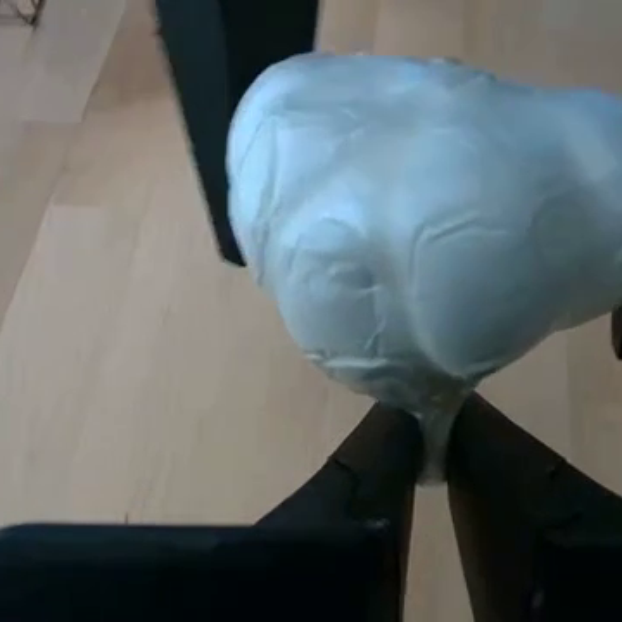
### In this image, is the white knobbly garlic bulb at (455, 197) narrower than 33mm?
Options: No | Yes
No

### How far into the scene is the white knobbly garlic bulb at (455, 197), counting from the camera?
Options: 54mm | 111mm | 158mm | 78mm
54mm

